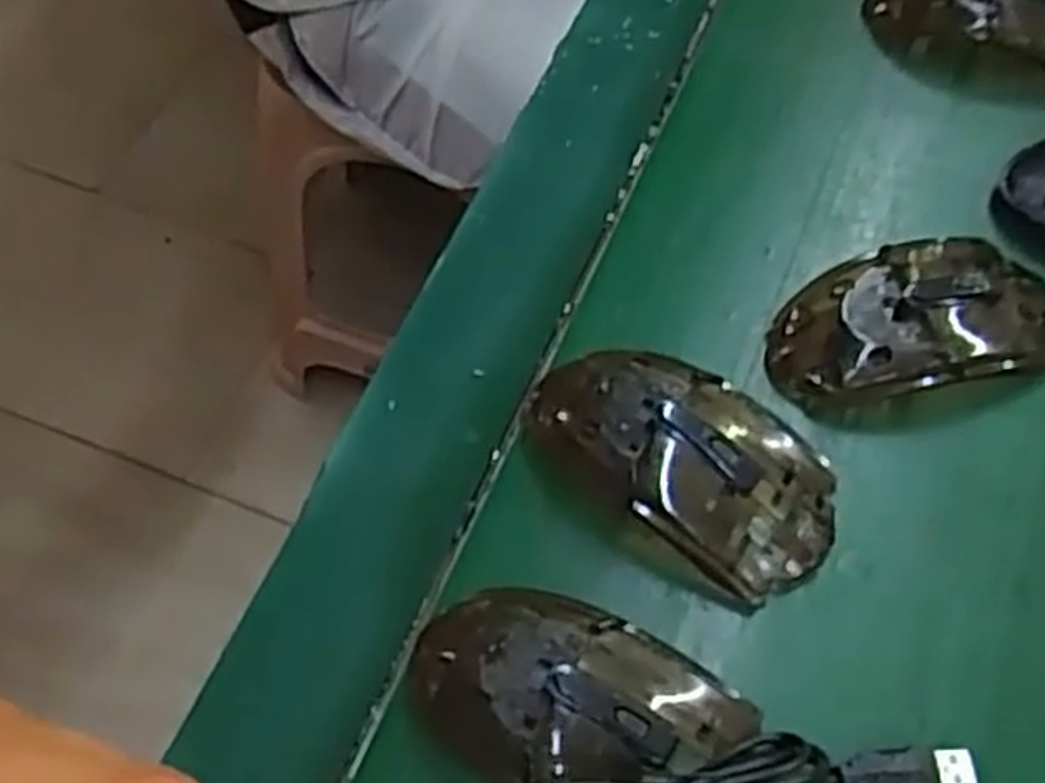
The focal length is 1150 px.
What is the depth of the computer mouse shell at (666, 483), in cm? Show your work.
Endpoints: (561, 363), (823, 563)
Real size ≈ 11.1 cm
Size in pixels = √((823 − 561)² + (563 − 363)²) = 330 px
Distance from the camera = focal length × real size / size in pixels = 1150 × 11.1 / 330 = 38.7 cm
